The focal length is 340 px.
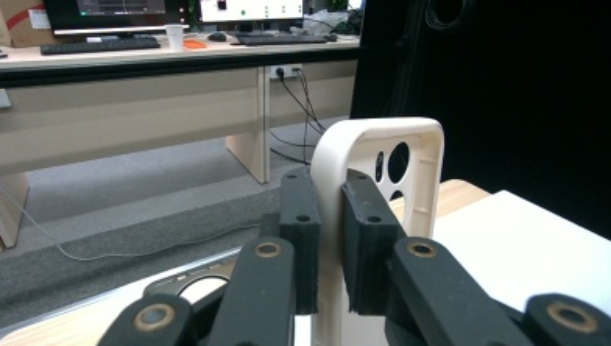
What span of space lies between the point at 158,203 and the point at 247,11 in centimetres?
111.7

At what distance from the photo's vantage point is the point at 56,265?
1295 millimetres

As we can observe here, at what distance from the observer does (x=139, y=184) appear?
1853 millimetres

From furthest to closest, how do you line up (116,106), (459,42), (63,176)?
(63,176), (116,106), (459,42)

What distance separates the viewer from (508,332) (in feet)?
0.164

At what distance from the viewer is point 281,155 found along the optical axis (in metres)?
2.209

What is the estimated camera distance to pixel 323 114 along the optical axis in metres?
1.894

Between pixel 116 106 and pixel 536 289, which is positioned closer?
pixel 536 289

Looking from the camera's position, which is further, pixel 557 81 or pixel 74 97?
pixel 74 97

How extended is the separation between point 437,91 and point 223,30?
1.154 metres

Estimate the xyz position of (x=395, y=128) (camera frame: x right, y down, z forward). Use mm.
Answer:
(36, -18, 137)

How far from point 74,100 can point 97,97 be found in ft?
0.267

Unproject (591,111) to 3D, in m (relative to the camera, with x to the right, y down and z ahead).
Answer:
(0.808, -0.174, 0.975)

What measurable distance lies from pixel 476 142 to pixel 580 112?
1.114ft

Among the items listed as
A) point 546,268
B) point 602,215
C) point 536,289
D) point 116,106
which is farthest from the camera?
point 116,106

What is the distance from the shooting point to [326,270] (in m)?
0.101

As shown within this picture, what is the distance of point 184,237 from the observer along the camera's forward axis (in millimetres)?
1490

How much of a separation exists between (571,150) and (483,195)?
58.4 centimetres

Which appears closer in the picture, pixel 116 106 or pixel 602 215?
pixel 602 215

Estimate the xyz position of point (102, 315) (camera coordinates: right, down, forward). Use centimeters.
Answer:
(-24.5, 17.2, 39.5)

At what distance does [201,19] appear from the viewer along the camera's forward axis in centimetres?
169.2

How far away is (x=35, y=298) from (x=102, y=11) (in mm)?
1221

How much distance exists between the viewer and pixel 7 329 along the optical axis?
105.4 cm
